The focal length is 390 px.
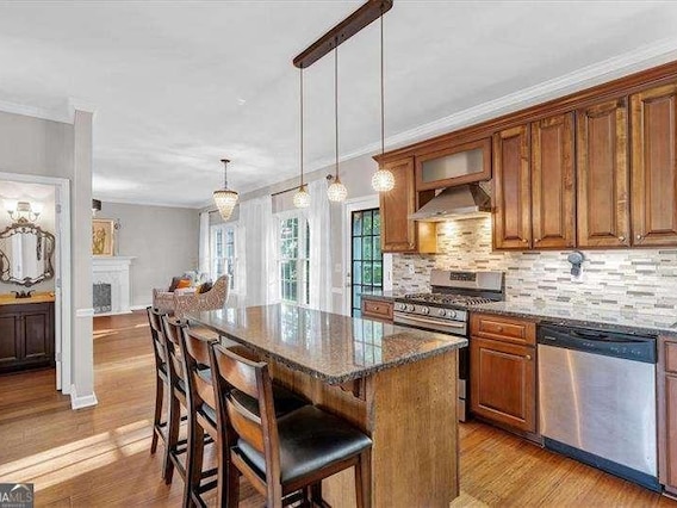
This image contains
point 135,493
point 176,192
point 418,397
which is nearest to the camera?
point 418,397

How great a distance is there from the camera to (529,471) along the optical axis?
240 cm

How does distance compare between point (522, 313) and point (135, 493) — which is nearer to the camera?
point (135, 493)

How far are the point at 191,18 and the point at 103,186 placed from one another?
19.8 feet

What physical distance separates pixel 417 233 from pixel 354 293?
1433 mm

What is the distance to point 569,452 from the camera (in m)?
2.53

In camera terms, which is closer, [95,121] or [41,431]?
[41,431]

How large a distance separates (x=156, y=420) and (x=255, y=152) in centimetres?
349

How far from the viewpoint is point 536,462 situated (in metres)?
2.50

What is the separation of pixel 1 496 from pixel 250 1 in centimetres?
273

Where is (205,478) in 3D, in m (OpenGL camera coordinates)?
(-0.74, -1.26, -2.17)

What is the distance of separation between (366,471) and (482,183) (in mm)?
2685

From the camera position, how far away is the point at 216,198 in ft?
16.1

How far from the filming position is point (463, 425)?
9.99 feet

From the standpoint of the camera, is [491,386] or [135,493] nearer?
[135,493]

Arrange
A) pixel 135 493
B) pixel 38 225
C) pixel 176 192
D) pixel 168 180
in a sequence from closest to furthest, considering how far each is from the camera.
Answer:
1. pixel 135 493
2. pixel 38 225
3. pixel 168 180
4. pixel 176 192

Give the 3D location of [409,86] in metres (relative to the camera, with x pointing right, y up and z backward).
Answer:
(0.58, 1.36, -3.15)

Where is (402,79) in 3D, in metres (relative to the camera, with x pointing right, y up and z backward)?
(0.50, 1.36, -3.03)

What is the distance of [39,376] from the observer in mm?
4314

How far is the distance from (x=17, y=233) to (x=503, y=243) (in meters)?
5.97

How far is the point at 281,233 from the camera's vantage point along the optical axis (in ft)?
21.5

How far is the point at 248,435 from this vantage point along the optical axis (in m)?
1.42

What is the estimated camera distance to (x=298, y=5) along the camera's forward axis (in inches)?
84.7
